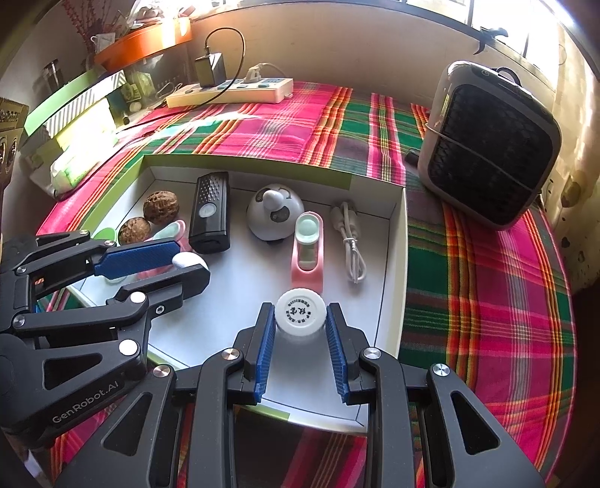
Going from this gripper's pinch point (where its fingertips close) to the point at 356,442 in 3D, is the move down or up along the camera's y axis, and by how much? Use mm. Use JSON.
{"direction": "down", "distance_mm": 67}

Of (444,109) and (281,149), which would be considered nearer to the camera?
(444,109)

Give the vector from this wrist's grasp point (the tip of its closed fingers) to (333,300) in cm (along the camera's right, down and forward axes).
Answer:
(2.0, -0.7, 0.7)

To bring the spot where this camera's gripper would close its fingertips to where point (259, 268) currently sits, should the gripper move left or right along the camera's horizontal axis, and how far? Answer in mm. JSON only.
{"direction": "left", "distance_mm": 26}

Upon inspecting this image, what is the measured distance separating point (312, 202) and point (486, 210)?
154mm

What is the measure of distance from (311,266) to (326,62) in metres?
0.49

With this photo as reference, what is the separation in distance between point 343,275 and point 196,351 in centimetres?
10.3

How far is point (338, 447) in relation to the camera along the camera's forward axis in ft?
0.30

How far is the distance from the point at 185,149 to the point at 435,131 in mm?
269

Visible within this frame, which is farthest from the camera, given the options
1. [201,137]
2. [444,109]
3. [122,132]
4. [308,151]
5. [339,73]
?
[339,73]

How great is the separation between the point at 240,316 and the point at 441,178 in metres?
0.19

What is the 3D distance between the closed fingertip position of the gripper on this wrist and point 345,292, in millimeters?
31

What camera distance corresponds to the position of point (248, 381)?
0.07 meters

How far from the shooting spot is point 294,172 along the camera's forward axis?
15.8 centimetres

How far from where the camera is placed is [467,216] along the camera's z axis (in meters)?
0.17

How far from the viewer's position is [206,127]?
0.884 feet

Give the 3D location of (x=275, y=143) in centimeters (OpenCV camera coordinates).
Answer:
(-2.5, -11.8, 23.3)

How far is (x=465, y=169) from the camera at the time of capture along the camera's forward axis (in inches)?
5.63

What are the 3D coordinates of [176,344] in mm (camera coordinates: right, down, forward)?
(-76, 57, 121)

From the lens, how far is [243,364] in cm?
7.7

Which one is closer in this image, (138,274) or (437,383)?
(437,383)

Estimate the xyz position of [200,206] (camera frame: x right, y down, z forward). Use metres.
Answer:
(-0.069, -0.032, 0.151)

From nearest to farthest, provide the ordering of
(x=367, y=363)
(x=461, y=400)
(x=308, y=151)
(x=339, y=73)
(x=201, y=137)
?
(x=461, y=400) → (x=367, y=363) → (x=308, y=151) → (x=201, y=137) → (x=339, y=73)

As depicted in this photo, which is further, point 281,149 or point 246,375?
point 281,149

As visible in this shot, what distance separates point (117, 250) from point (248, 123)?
0.771 ft

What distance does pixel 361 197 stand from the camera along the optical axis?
6.21 inches

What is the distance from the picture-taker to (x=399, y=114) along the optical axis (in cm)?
29.6
